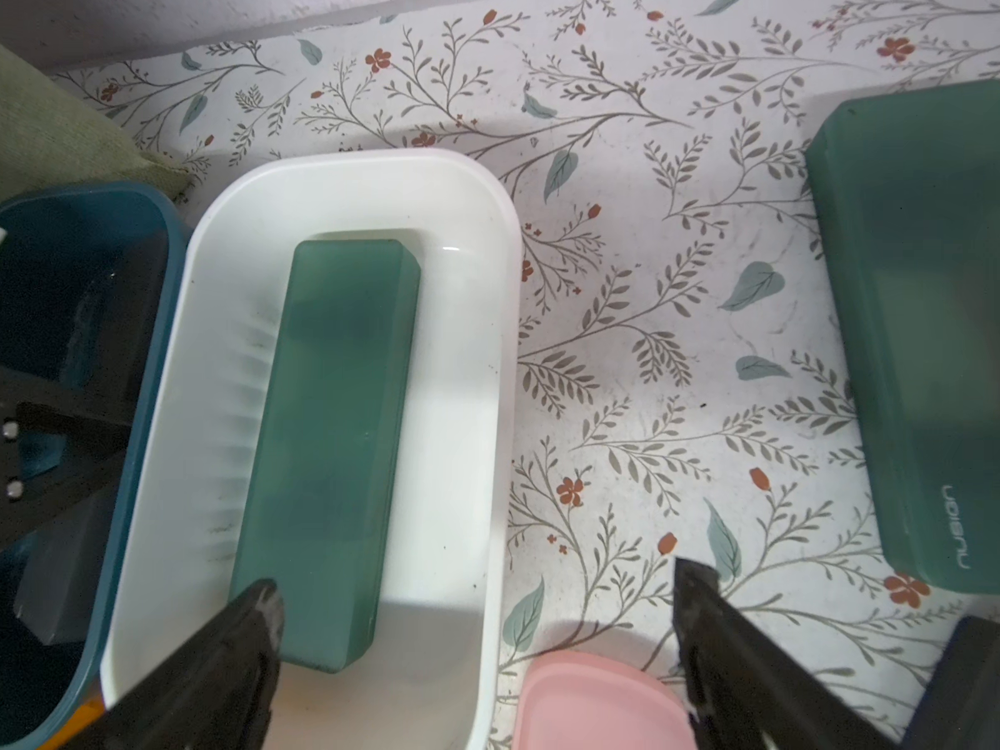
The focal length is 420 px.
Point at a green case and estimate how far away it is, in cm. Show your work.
Location: (337, 422)
Opposite edges: (257, 442), (395, 460)
Size in the image = sqrt((395 - 257)**2 + (460 - 442)**2) = 139 px
Physical size ~ 7.2 cm
Distance from the camera = focal length * physical size / size in the image = 420 * 7.2 / 139 = 21.8 cm
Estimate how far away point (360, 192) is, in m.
0.212
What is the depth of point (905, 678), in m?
0.170
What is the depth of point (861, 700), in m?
0.171
